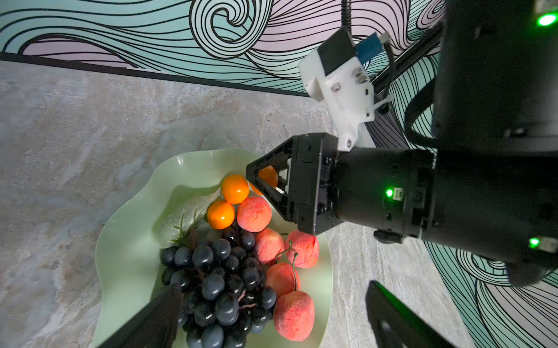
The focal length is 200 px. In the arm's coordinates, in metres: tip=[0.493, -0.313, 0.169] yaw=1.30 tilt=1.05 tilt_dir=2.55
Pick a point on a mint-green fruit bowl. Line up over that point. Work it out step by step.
Mint-green fruit bowl: pixel (129, 256)
Spot straight below the gripper: (223, 292)
Error right in the picture ~ -0.071 m
Error up in the picture ~ 0.023 m
Picture right, in the arm's axes = (cos(yaw), sin(yaw)) = (cos(1.30), sin(1.30)) = (0.267, 0.964)
Picture up, in the arm's axes = (-sin(yaw), cos(yaw)) = (-0.964, 0.267)
Move = error right * picture right + error up * picture up = -0.071 * (0.267, 0.964) + 0.023 * (-0.964, 0.267) = (-0.041, -0.062) m
Target = tip + move = (0.493, -0.313) + (-0.041, -0.062) = (0.452, -0.375) m
Distance to move = sqrt((-0.041)**2 + (-0.062)**2) = 0.074 m
Lined up already (within 0.02 m)? 0.074 >= 0.02, so no
